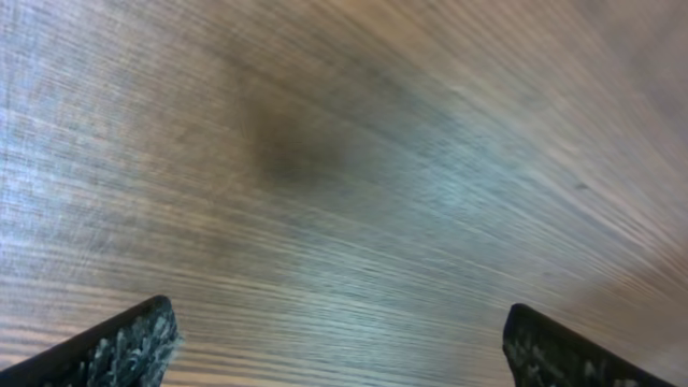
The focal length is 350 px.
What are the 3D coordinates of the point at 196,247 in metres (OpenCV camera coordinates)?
(-0.048, 0.017, 0.112)

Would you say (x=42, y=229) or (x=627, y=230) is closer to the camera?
(x=42, y=229)

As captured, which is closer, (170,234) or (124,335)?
(124,335)

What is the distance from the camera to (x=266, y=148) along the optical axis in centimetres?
10.5

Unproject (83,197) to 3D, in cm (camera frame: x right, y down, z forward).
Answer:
(-7.2, 0.1, 9.4)

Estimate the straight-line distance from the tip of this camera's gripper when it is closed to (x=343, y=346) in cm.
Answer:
7.1

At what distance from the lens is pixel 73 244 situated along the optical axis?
9.9cm

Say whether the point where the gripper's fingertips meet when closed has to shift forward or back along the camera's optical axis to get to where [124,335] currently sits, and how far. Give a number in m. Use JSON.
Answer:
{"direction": "back", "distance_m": 0.022}

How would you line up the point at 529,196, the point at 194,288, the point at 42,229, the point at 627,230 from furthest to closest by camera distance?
1. the point at 627,230
2. the point at 529,196
3. the point at 194,288
4. the point at 42,229

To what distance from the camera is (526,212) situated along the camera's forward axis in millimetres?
156

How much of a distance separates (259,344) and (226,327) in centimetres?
1.7

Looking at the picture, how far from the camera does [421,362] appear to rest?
184 millimetres

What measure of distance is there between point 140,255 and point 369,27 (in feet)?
0.32

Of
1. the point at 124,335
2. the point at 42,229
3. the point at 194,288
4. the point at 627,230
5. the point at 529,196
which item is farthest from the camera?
the point at 627,230

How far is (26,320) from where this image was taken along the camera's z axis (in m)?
0.10

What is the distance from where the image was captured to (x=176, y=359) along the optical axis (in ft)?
0.43

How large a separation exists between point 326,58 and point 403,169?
47 mm

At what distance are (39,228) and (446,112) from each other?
126mm

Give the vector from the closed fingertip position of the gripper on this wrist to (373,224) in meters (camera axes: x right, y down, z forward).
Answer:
(0.012, -0.023, 0.036)

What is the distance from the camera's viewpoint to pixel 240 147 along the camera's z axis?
102mm

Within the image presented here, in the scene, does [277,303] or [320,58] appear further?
[277,303]

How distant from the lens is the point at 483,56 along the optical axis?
11.4 cm

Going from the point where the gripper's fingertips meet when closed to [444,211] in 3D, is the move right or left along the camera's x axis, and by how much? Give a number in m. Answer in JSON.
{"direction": "right", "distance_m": 0.041}

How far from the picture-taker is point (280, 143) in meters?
0.10

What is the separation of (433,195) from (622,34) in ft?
0.30

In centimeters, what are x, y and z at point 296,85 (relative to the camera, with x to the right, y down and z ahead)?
(-1.4, -3.1, 9.9)

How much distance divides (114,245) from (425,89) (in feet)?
0.35
